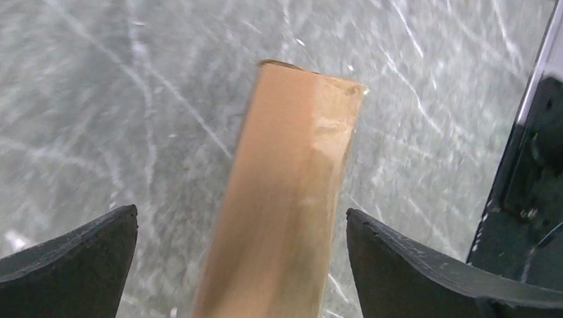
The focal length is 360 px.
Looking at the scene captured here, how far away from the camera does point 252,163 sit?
7.72 inches

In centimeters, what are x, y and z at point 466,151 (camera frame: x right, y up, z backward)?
(21.8, 0.8, -44.1)

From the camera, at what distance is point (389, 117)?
433 mm

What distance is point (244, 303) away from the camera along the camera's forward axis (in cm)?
17.4

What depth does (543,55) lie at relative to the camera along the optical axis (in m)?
0.504

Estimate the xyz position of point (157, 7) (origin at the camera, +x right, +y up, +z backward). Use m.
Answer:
(-0.144, 0.175, -0.410)

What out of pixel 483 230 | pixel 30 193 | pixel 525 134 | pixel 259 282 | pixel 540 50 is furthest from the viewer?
pixel 540 50

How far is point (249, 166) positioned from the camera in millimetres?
196

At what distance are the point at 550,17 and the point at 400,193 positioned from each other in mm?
350

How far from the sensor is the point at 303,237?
18.5 cm

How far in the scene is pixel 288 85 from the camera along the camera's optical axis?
0.691 feet

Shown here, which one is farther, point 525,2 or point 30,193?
point 525,2

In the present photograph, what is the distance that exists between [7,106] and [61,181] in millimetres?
99

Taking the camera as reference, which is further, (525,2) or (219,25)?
(525,2)

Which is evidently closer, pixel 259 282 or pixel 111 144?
pixel 259 282

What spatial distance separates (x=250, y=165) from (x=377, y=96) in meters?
0.284

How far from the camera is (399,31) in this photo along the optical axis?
1.536 feet

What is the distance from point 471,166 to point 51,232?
0.461 m

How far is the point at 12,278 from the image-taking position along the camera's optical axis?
0.231 ft

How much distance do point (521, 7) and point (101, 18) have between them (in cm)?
54.7

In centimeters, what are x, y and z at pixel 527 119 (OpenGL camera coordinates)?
(30.5, 4.9, -46.9)

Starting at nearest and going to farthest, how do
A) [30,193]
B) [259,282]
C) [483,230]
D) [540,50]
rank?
1. [259,282]
2. [30,193]
3. [483,230]
4. [540,50]

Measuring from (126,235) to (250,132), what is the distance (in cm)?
9.2
